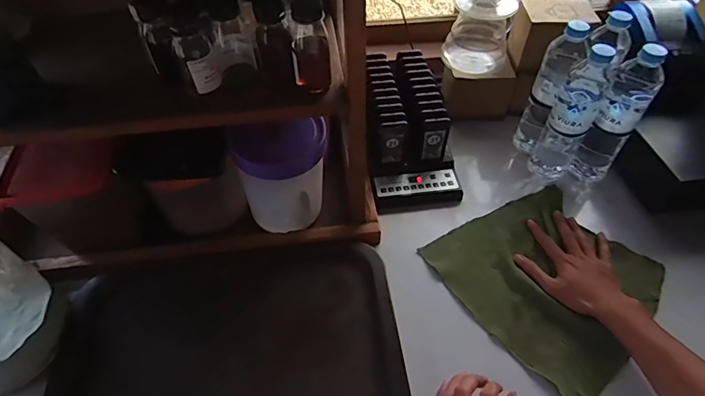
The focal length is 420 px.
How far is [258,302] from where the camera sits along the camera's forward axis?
56.9 centimetres

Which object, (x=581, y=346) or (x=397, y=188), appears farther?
(x=397, y=188)

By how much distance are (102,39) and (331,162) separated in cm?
35.0

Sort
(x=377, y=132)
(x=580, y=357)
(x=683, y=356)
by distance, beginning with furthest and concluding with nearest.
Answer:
1. (x=377, y=132)
2. (x=580, y=357)
3. (x=683, y=356)

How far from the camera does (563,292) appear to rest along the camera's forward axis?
1.865 ft

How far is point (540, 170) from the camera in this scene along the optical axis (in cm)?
74.0

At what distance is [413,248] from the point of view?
63.8cm

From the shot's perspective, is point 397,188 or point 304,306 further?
point 397,188

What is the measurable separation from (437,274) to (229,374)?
306 mm

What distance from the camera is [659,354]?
48.5 centimetres

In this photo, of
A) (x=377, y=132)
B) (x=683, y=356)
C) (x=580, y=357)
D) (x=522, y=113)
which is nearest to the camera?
(x=683, y=356)

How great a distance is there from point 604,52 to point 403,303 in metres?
0.44

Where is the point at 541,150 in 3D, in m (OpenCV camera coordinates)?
(0.328, -0.083, 0.727)

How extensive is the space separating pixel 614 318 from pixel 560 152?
29.8 centimetres

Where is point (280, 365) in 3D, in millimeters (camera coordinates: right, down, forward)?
(-89, 208, 529)

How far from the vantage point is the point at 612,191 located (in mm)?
722

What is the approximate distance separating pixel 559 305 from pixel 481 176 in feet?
1.41

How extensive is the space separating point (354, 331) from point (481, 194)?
0.51 m

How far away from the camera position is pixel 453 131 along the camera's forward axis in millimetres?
844

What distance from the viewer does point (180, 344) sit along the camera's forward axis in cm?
52.8

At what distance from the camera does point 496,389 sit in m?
0.46

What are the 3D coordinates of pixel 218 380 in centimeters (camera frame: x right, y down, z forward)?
(-15.9, 21.7, 50.9)

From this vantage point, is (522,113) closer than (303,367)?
No
